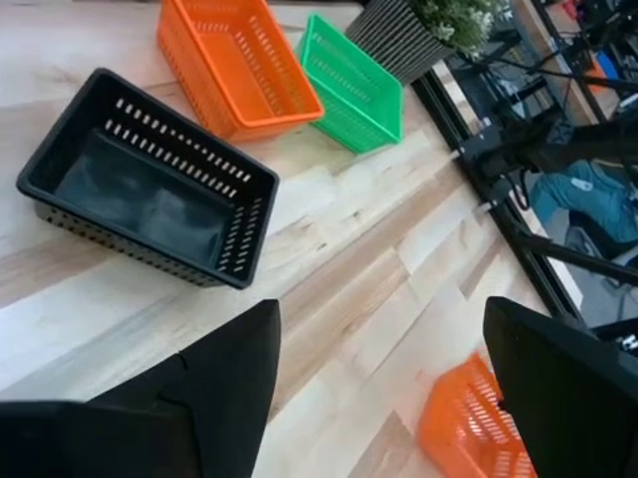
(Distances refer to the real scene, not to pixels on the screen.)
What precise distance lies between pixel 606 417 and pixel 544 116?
2.388 feet

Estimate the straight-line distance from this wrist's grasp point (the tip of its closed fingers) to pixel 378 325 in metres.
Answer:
0.38

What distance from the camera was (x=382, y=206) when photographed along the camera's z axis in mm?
569

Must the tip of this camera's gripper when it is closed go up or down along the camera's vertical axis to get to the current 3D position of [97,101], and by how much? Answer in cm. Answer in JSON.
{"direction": "up", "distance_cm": 12.0}

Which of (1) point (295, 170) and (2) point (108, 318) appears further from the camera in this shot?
(1) point (295, 170)

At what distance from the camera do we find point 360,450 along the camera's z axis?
401 mm

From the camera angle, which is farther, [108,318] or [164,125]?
[164,125]

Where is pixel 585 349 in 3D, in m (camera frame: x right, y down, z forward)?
(0.047, 0.019, 0.072)

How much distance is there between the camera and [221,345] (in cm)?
7.8

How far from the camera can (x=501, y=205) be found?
0.77 m

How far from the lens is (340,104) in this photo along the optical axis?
0.49m

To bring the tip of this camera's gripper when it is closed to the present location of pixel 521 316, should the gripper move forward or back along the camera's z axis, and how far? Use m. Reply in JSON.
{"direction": "back", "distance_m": 0.019}

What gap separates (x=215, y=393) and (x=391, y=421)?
0.42m

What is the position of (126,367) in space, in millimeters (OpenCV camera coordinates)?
(-134, 90, 307)

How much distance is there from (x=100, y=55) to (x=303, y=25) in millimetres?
312

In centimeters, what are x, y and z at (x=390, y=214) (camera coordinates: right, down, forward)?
(9.6, -3.3, 57.3)

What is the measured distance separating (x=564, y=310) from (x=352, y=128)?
22.64 inches

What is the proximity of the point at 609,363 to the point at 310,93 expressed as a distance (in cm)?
42.4

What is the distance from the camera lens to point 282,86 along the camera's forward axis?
46.7 centimetres

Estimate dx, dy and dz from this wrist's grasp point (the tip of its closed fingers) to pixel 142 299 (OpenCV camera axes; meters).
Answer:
(-0.148, 0.026, 0.222)

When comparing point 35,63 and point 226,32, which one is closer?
point 35,63

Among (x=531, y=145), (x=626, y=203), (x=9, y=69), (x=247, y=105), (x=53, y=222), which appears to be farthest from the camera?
(x=626, y=203)

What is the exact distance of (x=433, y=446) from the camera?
1.488 ft

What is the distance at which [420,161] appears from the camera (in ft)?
2.23

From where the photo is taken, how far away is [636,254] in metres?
2.37

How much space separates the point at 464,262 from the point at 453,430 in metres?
0.27

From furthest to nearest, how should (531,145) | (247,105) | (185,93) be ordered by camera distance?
1. (531,145)
2. (247,105)
3. (185,93)
